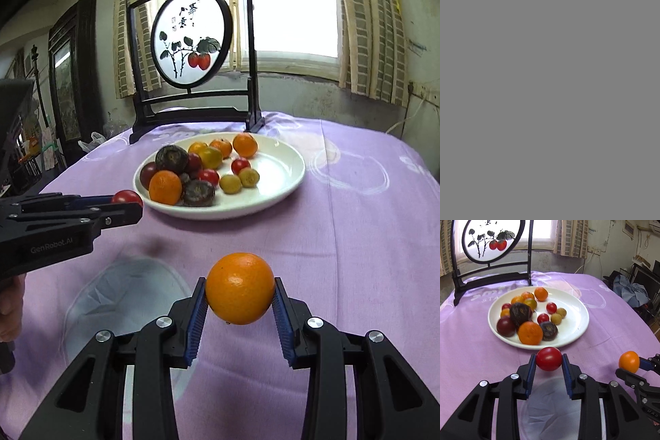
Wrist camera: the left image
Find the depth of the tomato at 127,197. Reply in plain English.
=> The tomato at 127,197 is at a depth of 16.6 cm.
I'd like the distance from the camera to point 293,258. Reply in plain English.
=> The depth of point 293,258 is 19.5 cm.
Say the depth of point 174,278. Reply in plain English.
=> Along the camera's viewing axis, point 174,278 is 19.3 cm out.
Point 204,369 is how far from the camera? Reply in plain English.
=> The estimated depth of point 204,369 from the camera is 12.7 cm.
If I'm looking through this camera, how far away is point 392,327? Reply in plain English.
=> Point 392,327 appears at a camera distance of 11.5 cm.
